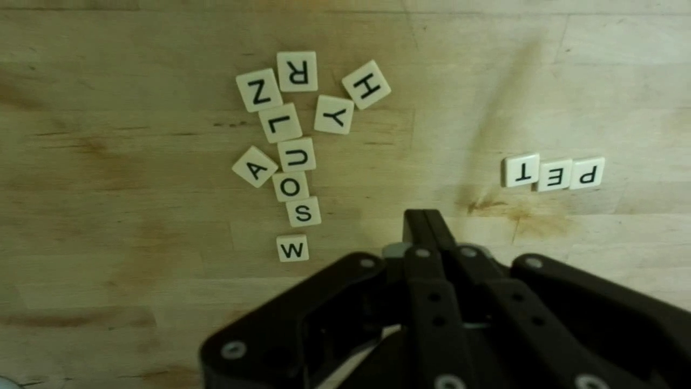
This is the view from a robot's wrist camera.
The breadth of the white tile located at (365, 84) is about 1.9 cm.
